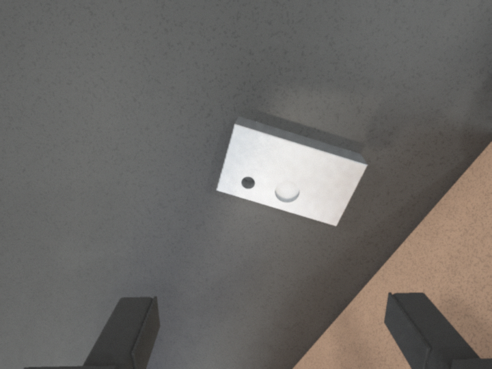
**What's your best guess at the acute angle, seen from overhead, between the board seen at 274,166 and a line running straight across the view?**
16°

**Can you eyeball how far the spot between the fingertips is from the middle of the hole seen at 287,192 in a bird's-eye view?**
0.9 centimeters

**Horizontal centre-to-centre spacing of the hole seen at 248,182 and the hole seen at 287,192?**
2.2 centimeters

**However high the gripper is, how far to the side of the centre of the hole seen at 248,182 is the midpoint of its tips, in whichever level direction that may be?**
1.9 centimeters

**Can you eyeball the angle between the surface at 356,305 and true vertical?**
0°

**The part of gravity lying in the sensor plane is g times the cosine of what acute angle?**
63°

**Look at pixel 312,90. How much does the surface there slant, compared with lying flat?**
0°

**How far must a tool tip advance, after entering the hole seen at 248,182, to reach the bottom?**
1.1 centimeters

